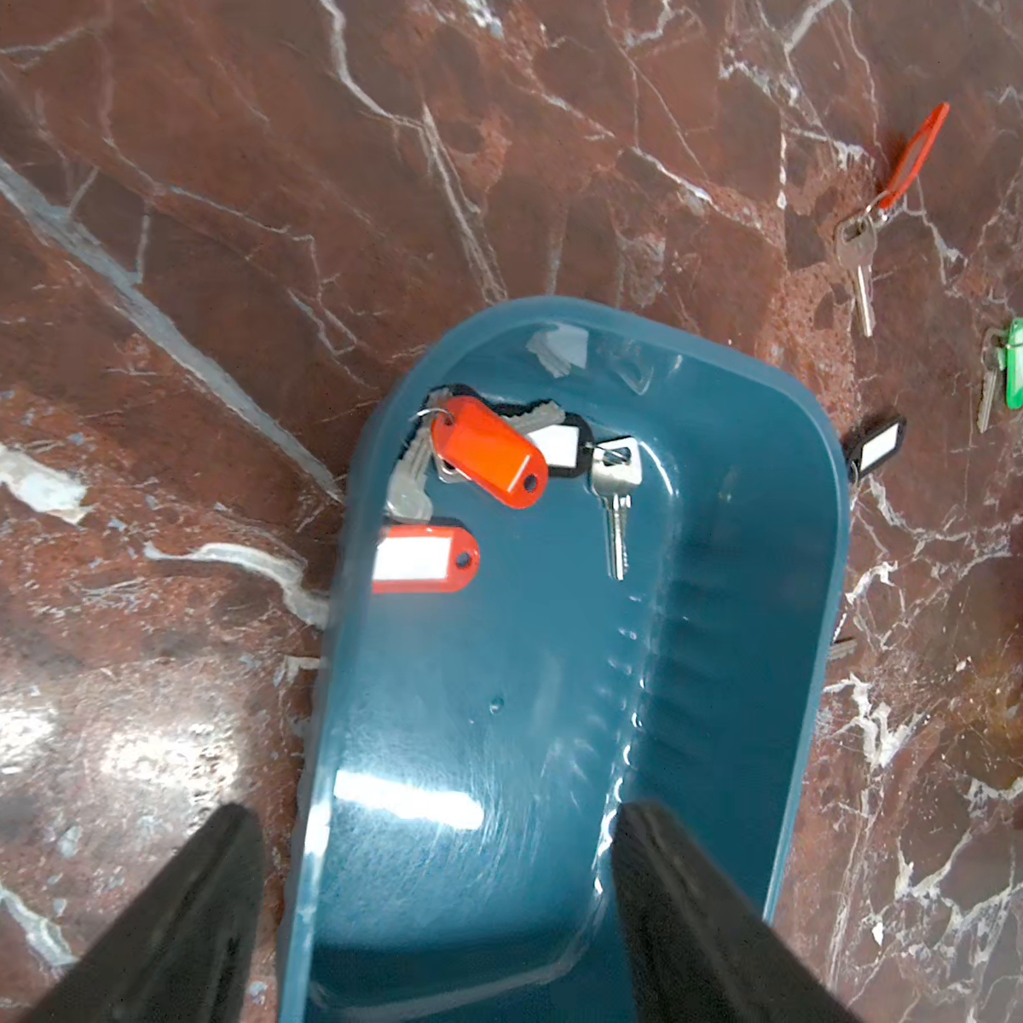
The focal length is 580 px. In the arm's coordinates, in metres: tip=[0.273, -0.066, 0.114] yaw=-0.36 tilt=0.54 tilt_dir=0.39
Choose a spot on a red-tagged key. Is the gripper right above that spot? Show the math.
Red-tagged key: pixel (482, 445)
Spot straight below the gripper: (309, 639)
Gap right in the picture ≈ 0.057 m
Gap up in the picture ≈ 0.060 m
Picture right, in the arm's axes = (cos(yaw), sin(yaw)) = (cos(-0.36), sin(-0.36)) = (0.936, -0.352)
Picture up, in the arm's axes = (-sin(yaw), cos(yaw)) = (0.352, 0.936)
Move = gap right × picture right + gap up × picture up = 0.057 × (0.936, -0.352) + 0.060 × (0.352, 0.936) = (0.074, 0.036) m
Goal = tip + move = (0.273, -0.066) + (0.074, 0.036) = (0.347, -0.030) m
Distance to move = √(0.074² + 0.036²) = 0.082 m
Lined up (within 0.02 m)? 0.082 ≥ 0.02, so no
